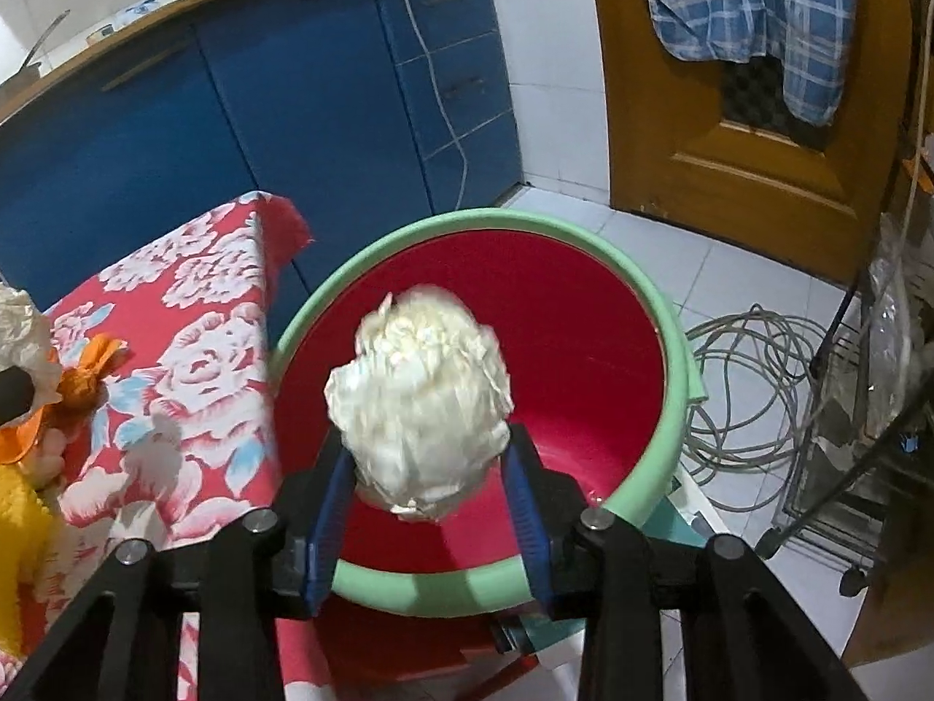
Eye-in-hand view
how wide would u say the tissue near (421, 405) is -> roughly 4.4 centimetres
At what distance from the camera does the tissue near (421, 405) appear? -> roughly 10.3 centimetres
